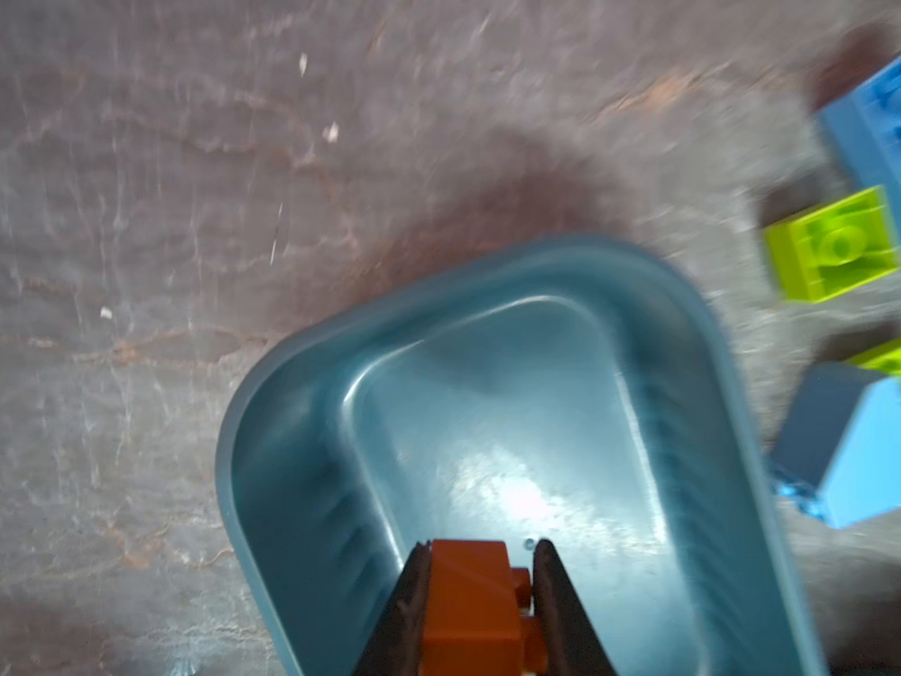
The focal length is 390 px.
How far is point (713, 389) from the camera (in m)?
0.118
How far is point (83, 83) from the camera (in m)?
0.174
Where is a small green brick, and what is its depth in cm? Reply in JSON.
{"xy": [832, 248], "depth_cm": 15.4}
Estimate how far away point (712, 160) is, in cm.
16.8
